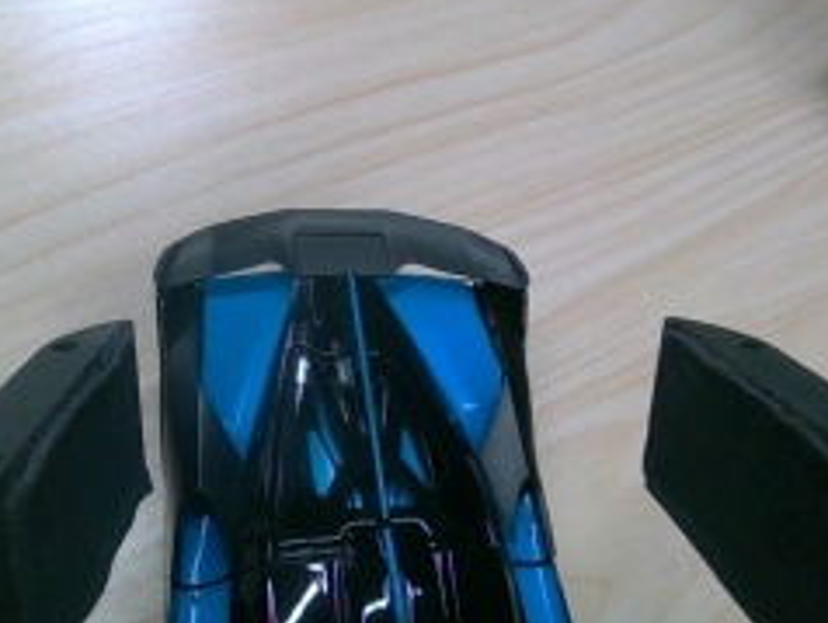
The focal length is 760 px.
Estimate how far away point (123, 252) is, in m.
0.17
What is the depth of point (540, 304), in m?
0.18
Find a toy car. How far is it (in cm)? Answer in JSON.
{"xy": [367, 621], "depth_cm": 10.8}
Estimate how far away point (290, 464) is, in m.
0.12
